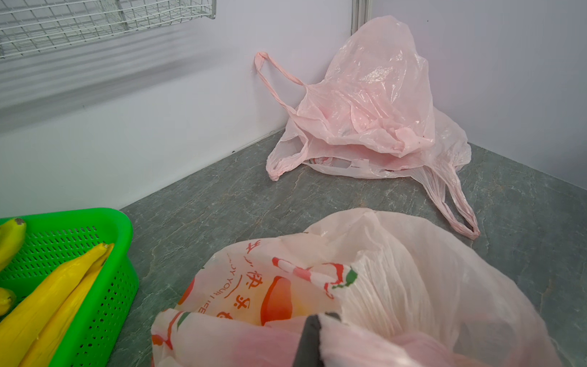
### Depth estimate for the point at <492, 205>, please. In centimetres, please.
38.3 cm

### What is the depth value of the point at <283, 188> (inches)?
18.5 in

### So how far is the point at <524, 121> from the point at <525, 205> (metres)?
0.200 m

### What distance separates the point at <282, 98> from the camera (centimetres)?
63.3 cm

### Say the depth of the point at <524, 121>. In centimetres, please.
46.4 cm

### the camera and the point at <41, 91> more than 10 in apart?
yes

